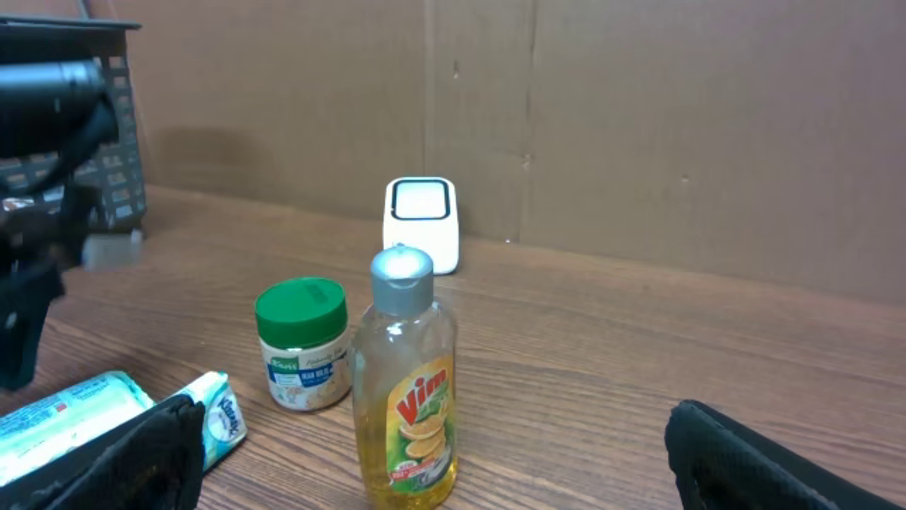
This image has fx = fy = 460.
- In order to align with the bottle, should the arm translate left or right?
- Left
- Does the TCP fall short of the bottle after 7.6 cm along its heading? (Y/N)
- Y
